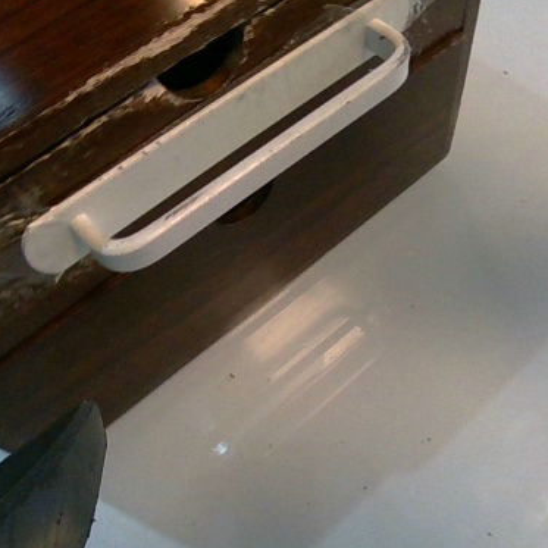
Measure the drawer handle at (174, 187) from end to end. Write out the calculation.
Real size ≈ 18.1 cm
Edges: (47, 272), (403, 35)
Size in the image = √((403 - 47)² + (272 - 35)²) = 428 px
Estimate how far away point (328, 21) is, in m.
0.251
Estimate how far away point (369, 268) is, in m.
0.401
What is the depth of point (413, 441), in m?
0.338
